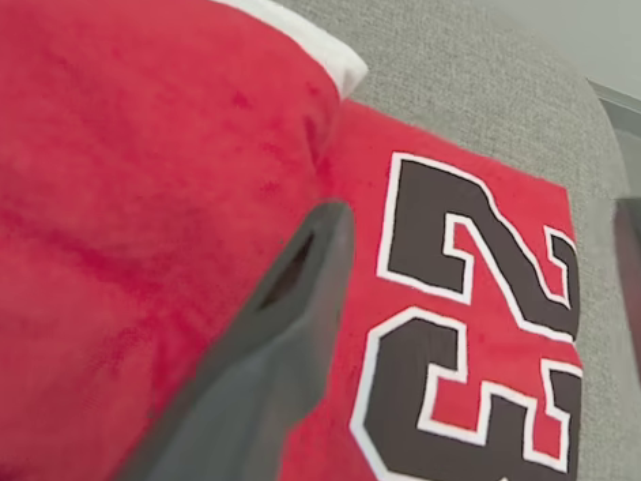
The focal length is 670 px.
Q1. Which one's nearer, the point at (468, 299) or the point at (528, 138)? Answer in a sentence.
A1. Out of the point at (468, 299) and the point at (528, 138), closest to the camera is the point at (468, 299).

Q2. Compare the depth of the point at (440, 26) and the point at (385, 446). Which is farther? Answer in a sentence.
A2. Of the point at (440, 26) and the point at (385, 446), the more distant from the viewpoint is the point at (440, 26).

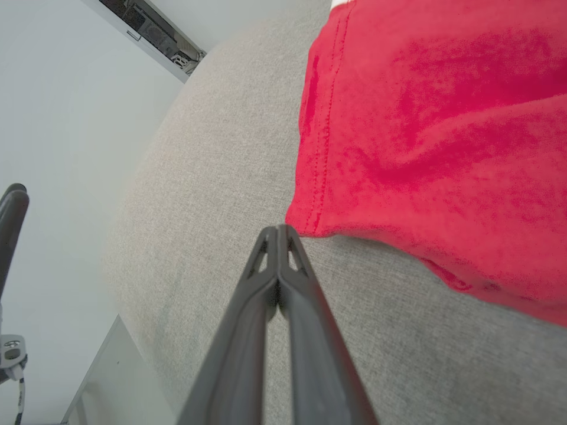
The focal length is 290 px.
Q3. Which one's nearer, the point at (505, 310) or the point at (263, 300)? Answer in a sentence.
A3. Out of the point at (505, 310) and the point at (263, 300), closest to the camera is the point at (263, 300).

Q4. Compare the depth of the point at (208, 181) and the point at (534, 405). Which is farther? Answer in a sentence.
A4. Of the point at (208, 181) and the point at (534, 405), the more distant from the viewpoint is the point at (208, 181).

